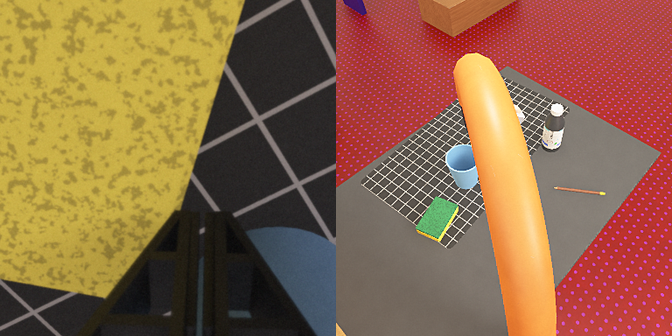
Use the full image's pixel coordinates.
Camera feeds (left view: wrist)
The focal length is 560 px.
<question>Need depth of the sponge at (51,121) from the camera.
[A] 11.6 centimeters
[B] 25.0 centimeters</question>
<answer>A</answer>
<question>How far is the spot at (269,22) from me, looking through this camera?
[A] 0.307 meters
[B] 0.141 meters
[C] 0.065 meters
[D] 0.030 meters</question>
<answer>B</answer>
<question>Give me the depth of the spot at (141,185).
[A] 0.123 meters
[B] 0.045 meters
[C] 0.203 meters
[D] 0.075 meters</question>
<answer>A</answer>
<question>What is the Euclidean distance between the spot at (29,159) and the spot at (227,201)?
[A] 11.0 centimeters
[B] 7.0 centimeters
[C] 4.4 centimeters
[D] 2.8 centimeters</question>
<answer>B</answer>
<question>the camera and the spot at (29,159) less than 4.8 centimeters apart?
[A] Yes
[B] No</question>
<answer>B</answer>
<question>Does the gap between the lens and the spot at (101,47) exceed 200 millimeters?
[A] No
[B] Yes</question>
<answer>A</answer>
